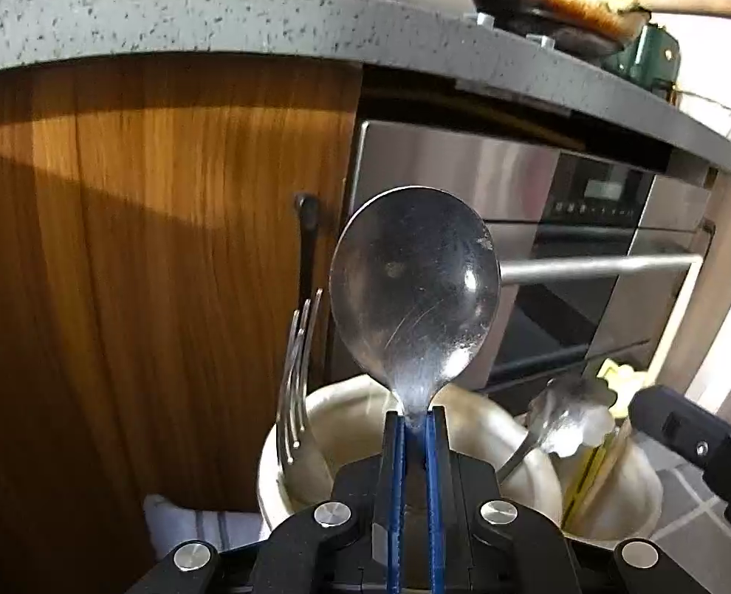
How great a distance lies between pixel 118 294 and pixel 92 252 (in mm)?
35

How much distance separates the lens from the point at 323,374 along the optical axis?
396 millimetres

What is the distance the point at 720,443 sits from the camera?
4.50 inches

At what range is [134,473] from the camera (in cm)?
35.6

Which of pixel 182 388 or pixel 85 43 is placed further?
pixel 182 388

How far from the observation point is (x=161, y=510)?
10.71 inches

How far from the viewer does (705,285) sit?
709 millimetres

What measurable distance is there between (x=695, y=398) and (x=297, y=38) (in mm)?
1250

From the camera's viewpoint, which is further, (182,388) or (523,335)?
(523,335)

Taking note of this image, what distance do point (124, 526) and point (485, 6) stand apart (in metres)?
0.864

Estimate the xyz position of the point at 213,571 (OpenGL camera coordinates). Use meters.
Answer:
(-0.027, -0.045, -0.063)

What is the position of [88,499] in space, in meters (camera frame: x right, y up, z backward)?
(-0.270, -0.185, -0.343)

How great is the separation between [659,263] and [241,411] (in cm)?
50.6

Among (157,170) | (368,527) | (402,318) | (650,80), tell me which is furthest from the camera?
(650,80)

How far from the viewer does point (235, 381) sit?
14.15 inches

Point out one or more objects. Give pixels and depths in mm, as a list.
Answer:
- spoon [414, 312]: 112 mm

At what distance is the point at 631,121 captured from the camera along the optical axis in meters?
0.363

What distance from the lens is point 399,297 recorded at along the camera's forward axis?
112 mm
